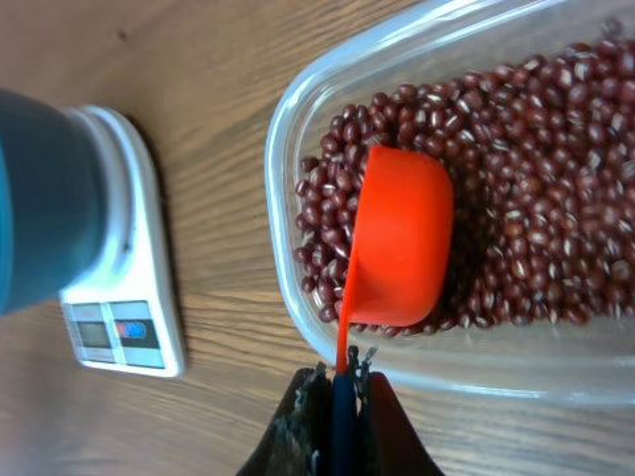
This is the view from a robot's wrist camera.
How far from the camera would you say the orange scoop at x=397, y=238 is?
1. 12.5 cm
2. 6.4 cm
1
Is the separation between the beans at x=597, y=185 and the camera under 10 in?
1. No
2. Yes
2
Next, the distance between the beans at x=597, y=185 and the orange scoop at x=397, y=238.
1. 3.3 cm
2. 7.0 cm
2
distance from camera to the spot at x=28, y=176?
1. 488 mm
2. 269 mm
2
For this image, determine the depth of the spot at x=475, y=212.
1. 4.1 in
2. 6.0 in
2
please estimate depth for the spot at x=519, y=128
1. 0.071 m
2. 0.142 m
2
